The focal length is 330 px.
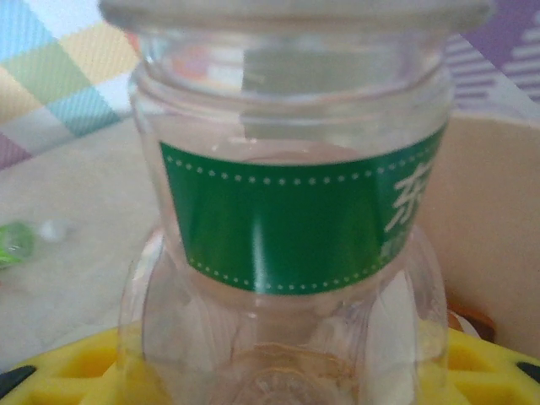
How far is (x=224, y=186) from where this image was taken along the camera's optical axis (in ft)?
0.349

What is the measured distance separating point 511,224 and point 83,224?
546 mm

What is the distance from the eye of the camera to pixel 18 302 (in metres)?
0.480

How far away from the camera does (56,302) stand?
0.471 m

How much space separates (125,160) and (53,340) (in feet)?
0.952

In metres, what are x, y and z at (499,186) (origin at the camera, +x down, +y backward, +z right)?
(-0.010, -0.179, 0.127)

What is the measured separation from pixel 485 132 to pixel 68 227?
22.08 inches

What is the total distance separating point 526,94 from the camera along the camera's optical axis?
0.221 m

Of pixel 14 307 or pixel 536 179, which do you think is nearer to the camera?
pixel 536 179

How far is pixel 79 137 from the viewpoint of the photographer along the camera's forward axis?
0.613m

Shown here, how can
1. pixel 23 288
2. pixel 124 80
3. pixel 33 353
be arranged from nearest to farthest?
pixel 33 353 → pixel 23 288 → pixel 124 80

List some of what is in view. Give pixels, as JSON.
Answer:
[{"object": "dark green label", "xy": [296, 220]}]

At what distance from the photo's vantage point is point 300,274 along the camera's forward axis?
112mm

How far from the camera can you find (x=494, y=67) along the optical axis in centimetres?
23.7

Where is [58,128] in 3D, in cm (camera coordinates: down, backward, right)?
(-13.3, -58.4, -36.9)

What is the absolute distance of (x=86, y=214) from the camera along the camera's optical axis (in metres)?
0.530

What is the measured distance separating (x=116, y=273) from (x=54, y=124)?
30.0 cm

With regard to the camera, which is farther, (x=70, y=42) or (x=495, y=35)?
(x=70, y=42)
